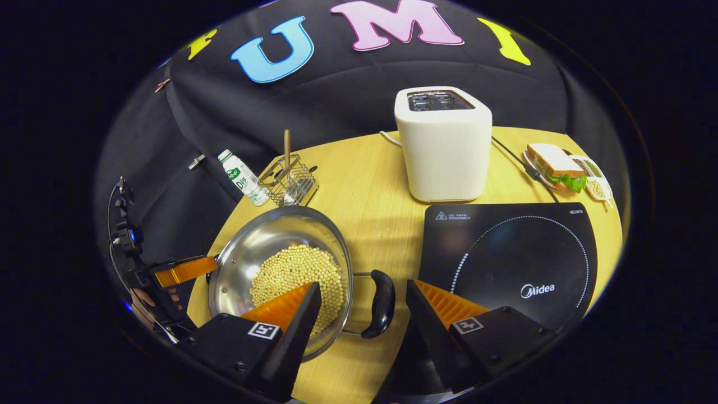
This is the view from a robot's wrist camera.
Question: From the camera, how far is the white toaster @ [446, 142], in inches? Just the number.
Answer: 7.3

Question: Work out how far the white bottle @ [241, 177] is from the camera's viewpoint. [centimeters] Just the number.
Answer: 37.1

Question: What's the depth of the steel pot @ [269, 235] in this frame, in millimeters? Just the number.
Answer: 281

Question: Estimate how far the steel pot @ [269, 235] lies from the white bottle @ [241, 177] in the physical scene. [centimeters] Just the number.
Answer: 21.3

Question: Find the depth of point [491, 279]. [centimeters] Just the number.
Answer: 13.7

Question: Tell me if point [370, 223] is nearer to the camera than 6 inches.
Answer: No

